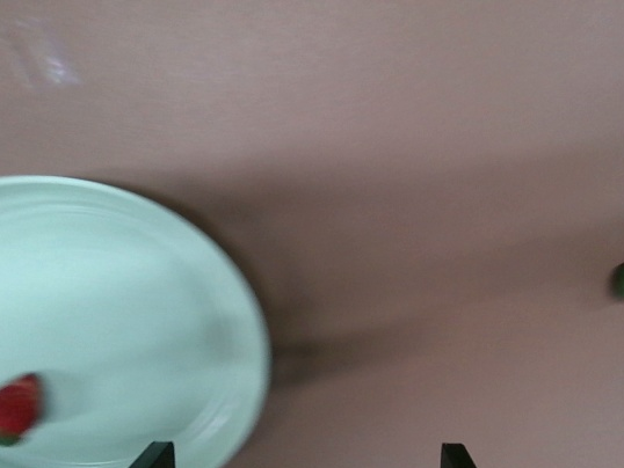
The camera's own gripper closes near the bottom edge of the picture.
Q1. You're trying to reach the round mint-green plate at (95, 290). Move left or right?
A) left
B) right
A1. A

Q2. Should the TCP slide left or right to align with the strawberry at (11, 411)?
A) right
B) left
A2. B

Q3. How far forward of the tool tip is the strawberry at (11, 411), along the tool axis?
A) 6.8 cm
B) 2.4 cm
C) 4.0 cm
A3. A

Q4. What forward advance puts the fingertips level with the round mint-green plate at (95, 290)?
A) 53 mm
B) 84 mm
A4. B

